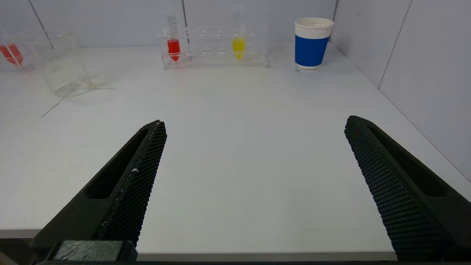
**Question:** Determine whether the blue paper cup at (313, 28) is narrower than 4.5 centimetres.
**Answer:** Nope.

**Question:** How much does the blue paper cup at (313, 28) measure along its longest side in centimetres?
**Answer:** 11.2 centimetres.

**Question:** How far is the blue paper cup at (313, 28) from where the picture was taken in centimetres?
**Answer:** 46.0 centimetres.

